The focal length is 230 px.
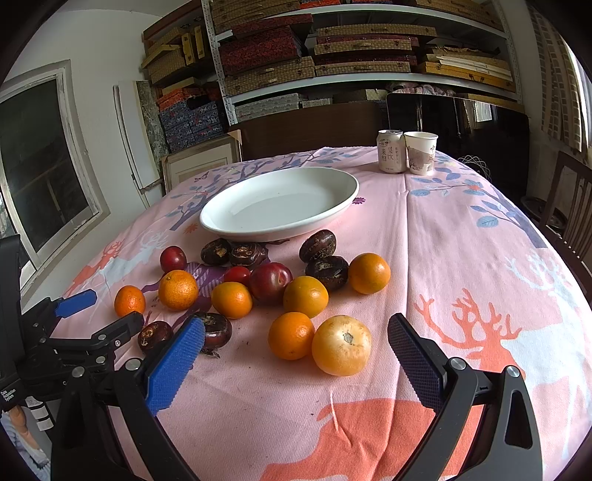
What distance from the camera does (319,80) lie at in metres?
0.987

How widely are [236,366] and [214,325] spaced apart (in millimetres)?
39

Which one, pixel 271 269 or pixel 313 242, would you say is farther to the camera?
pixel 313 242

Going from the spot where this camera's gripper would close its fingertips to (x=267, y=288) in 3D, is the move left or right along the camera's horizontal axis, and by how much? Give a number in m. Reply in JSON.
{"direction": "left", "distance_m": 0.027}

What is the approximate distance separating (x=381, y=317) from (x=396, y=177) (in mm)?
343

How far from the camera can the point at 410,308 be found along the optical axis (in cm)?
17.4

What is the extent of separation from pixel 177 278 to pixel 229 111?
134.6 cm

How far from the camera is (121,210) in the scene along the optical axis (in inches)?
44.24

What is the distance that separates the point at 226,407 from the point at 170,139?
1821 millimetres

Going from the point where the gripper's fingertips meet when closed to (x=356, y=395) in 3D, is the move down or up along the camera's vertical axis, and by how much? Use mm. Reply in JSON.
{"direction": "down", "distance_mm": 59}

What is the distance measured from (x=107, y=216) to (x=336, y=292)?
1.474 metres

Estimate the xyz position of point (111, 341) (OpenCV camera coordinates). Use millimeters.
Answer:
(-132, 63, 112)

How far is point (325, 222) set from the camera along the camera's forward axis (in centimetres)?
27.3

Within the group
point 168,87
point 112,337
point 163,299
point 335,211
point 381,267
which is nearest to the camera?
point 112,337

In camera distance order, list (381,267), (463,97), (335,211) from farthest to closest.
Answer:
(463,97) → (335,211) → (381,267)

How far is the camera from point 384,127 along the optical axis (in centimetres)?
103.1

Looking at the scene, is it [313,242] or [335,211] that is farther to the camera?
[335,211]

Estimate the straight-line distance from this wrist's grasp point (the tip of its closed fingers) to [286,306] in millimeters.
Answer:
56

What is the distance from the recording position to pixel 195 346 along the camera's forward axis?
95 millimetres

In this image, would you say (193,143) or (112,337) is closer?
(112,337)

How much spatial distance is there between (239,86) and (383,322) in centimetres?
141.5

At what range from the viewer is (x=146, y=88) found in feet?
3.482

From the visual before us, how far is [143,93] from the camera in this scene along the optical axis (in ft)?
3.473

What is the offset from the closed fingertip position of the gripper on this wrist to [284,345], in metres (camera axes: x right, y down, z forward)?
(-0.010, 0.027, 0.018)

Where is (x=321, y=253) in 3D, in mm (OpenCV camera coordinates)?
(24, 1, 229)

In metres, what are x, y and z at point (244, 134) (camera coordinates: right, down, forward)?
(-0.325, -0.721, 1.231)

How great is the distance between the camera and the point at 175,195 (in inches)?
23.36
